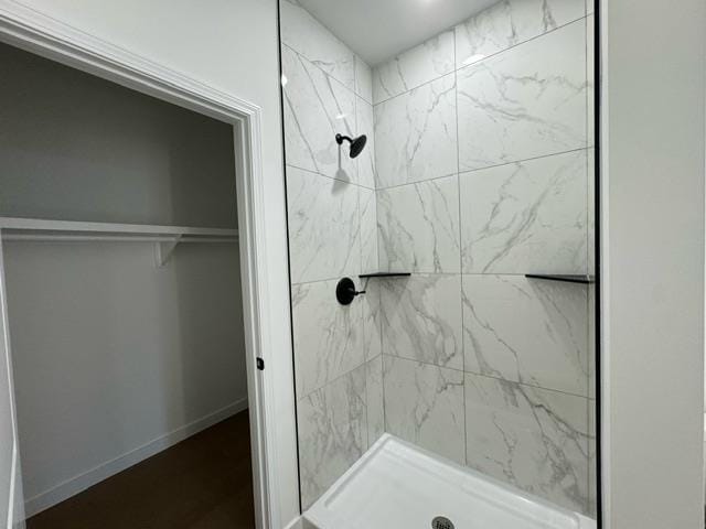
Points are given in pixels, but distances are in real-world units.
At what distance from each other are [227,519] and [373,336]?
1.18 m

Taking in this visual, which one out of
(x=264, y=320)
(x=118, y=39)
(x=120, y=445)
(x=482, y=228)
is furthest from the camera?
(x=120, y=445)

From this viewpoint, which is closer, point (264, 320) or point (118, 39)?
point (118, 39)

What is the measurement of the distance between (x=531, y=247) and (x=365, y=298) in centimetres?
91

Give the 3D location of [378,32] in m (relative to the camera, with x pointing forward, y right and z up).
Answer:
(1.57, 0.14, 1.27)

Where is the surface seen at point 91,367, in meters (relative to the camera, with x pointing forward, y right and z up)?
(1.69, -1.54, -0.61)

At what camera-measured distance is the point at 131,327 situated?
1836 millimetres

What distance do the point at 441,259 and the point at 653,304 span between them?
52.2 inches

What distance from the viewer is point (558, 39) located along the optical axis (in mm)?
1222

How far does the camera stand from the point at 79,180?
1.65 meters

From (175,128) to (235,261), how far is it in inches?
41.8

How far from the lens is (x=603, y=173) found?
0.35 meters

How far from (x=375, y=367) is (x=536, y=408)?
0.87 metres

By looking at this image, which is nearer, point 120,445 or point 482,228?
point 482,228

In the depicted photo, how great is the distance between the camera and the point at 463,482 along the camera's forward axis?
1545mm

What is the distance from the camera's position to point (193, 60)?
38.5 inches

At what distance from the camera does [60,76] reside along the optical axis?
1.59 metres

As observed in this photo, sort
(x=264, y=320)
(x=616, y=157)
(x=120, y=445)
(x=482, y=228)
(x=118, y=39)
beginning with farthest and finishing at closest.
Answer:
(x=120, y=445) → (x=482, y=228) → (x=264, y=320) → (x=118, y=39) → (x=616, y=157)

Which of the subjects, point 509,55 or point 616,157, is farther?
point 509,55

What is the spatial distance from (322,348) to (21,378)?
1555 millimetres

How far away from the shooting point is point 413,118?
167cm

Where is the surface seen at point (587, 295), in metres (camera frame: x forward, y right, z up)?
(1.05, 0.86, -0.12)

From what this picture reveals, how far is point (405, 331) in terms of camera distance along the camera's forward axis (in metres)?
1.76
